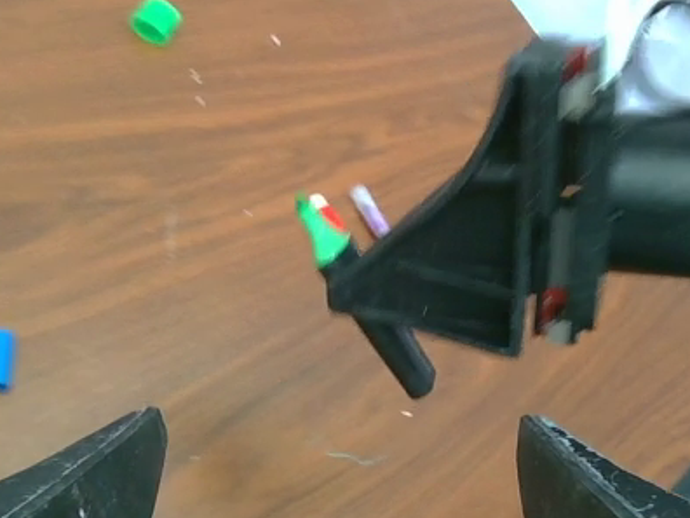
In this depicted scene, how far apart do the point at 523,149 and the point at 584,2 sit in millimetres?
689

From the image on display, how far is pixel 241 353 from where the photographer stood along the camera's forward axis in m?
0.419

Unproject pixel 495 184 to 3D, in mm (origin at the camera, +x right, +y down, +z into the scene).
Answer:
(50, -24, 224)

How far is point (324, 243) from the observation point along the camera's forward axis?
27.6cm

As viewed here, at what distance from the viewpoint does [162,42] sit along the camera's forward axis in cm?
52.1

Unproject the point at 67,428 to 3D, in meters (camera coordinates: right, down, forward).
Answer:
(-0.145, 0.089, 0.354)

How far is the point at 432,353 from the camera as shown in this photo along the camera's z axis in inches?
19.05

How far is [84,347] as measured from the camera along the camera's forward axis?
1.246 ft

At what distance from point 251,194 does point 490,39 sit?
38.5 centimetres

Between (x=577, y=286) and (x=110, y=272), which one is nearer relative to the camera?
(x=577, y=286)

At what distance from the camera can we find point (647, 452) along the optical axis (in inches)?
20.85

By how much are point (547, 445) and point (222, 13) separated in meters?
0.524

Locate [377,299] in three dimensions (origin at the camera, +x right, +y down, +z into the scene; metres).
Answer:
(0.013, 0.016, 0.266)

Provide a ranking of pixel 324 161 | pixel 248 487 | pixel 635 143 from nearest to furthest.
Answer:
1. pixel 635 143
2. pixel 248 487
3. pixel 324 161

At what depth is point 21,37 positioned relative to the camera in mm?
470

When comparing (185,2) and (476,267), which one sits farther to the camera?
(185,2)

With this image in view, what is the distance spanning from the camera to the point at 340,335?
458mm

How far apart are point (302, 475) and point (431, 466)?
9.2 centimetres

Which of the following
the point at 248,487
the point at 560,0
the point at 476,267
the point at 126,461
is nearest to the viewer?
the point at 126,461

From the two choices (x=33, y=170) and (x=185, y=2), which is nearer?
(x=33, y=170)

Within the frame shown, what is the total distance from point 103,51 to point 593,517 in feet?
1.593

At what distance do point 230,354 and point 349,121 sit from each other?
24.3 cm

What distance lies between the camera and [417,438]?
442 millimetres
